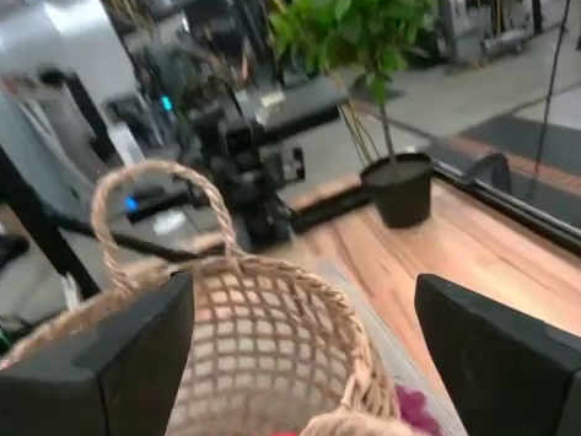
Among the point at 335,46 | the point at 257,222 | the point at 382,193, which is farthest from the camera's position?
the point at 257,222

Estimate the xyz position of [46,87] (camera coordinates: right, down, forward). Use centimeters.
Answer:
(-222.8, -118.5, 351.8)

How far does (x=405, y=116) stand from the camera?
374.0cm

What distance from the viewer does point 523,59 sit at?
13.103 feet

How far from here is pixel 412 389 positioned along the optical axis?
0.42 metres

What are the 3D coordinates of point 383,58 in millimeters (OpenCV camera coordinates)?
(129, -221, 557)

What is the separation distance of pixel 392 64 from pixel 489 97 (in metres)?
3.40

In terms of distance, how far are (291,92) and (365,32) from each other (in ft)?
2.82

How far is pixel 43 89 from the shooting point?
138.18 inches

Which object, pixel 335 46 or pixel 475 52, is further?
pixel 475 52

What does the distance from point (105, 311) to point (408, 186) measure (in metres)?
0.48

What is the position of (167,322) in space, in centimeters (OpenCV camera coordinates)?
(-2.6, 2.2, 8.2)

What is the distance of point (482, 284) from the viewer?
0.52m

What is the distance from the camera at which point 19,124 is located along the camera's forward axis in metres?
3.46

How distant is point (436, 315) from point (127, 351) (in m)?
0.07

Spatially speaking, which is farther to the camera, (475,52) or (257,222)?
(475,52)

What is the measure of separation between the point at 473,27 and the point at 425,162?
447.5 cm

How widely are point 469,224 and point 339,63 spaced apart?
319mm

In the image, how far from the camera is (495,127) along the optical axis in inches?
116.32

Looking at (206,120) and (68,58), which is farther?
(68,58)

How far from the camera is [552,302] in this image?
461 millimetres

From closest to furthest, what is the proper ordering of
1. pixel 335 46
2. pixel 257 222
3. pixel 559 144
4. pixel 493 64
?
pixel 335 46 < pixel 257 222 < pixel 559 144 < pixel 493 64

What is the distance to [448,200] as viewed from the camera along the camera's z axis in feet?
2.33
